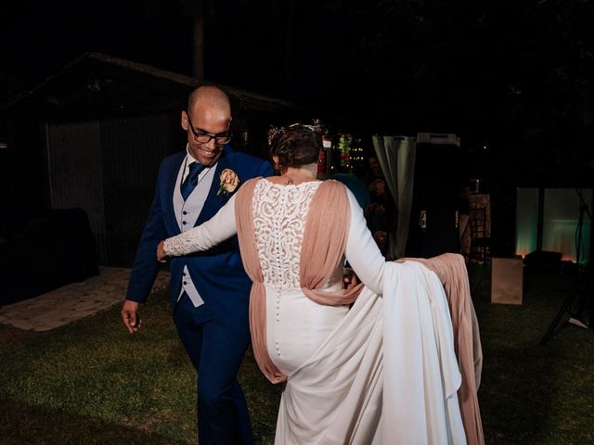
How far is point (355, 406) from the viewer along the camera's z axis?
7.03 feet

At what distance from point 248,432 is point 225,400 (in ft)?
1.00

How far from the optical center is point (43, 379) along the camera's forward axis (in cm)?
455

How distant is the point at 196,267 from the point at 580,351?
14.7 feet

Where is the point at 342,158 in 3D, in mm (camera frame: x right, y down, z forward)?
(1101, -1523, 11906)

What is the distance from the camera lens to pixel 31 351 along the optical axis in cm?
535

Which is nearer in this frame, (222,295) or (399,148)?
(222,295)

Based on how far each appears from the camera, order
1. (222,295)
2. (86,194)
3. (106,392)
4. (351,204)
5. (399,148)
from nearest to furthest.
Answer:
(351,204)
(222,295)
(106,392)
(399,148)
(86,194)

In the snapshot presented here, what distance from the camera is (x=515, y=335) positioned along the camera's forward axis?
580 cm

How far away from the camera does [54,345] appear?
555 cm

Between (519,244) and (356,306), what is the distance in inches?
383

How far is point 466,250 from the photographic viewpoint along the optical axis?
9.98 m

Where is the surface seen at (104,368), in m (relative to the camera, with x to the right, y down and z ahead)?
(-1.85, 1.41, 4.78)

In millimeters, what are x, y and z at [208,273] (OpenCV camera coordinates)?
(-460, 263, 2580)

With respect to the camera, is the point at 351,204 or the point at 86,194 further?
the point at 86,194

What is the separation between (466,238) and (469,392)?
816cm

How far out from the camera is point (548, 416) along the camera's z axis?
375 centimetres

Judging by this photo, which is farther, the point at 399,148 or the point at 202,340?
the point at 399,148

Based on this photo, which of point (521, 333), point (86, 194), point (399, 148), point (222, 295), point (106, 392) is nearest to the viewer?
point (222, 295)

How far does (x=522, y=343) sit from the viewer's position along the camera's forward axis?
18.1 feet

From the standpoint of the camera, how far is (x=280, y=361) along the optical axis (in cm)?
232

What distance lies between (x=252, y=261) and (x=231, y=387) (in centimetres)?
69

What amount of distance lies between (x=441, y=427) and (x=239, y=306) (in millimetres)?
1104
